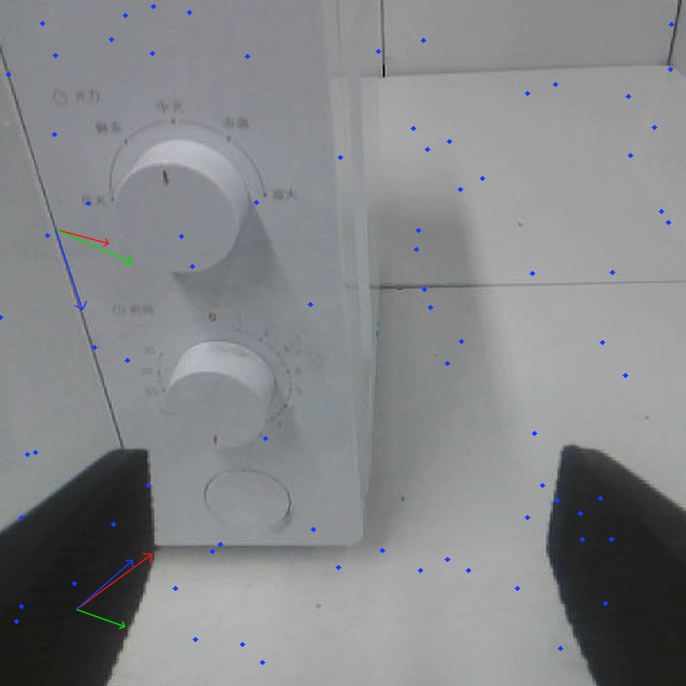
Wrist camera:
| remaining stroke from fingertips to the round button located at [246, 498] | 15.2cm |
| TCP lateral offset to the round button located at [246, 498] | 4.0cm left |
